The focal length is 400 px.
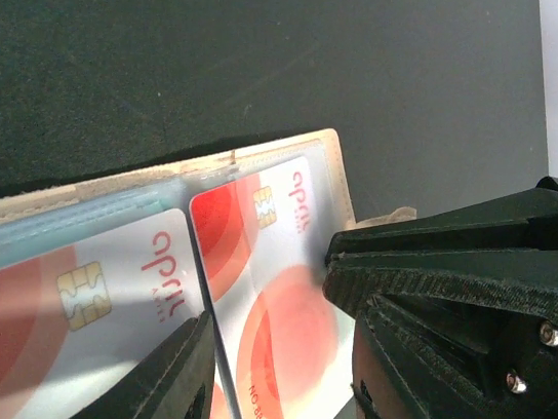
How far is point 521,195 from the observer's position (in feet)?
0.456

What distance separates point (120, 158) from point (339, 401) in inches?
4.62

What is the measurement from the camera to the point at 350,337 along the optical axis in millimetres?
155

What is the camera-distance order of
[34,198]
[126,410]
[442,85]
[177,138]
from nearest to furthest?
[126,410] → [34,198] → [177,138] → [442,85]

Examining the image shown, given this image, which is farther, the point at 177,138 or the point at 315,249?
the point at 315,249

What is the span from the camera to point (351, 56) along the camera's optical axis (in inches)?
6.57

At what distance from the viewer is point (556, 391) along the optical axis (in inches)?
4.35

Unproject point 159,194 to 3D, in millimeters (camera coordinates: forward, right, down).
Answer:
(92, -28, -3)

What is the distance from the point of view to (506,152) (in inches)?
14.16

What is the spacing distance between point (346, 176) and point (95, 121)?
0.101m

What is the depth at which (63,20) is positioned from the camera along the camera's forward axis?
8.4 cm

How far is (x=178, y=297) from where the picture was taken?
0.094 meters

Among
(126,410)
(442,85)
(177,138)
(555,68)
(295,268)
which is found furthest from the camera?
(555,68)

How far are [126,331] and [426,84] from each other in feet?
0.677

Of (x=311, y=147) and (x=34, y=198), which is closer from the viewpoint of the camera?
(x=34, y=198)

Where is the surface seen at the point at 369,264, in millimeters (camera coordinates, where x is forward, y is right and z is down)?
(124, 28, 17)

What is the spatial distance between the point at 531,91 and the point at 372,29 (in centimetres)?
37.1

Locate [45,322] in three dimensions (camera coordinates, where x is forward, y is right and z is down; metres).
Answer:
(0.072, -0.042, 0.020)

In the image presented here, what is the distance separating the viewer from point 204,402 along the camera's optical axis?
0.087 m

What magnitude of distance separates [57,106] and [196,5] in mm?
49

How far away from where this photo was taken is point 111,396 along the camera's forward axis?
2.30 inches

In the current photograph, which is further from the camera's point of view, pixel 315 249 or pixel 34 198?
pixel 315 249

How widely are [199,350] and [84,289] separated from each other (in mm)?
25
